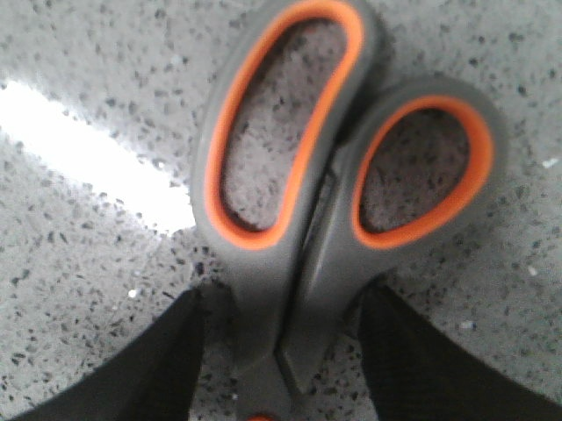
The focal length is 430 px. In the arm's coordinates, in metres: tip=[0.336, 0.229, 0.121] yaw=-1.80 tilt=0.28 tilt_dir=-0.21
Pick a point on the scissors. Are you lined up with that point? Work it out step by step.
Scissors: at (290, 254)
Going straight down, the gripper lands at: (286, 316)
Gap right in the picture ~ 0.001 m
Gap up in the picture ~ 0.018 m
Picture right, in the arm's axes = (cos(yaw), sin(yaw)) = (cos(-1.80), sin(-1.80)) = (-0.227, -0.974)
Picture up, in the arm's axes = (-sin(yaw), cos(yaw)) = (0.974, -0.227)
Move = gap right * picture right + gap up * picture up = 0.001 * (-0.227, -0.974) + 0.018 * (0.974, -0.227) = (0.017, -0.005) m
New position = tip + move = (0.336, 0.229) + (0.017, -0.005) = (0.353, 0.224) m
Length of the move = sqrt(0.017**2 + (-0.005)**2) = 0.018 m
Lined up (within 0.02 m)? 0.018 < 0.02, so yes
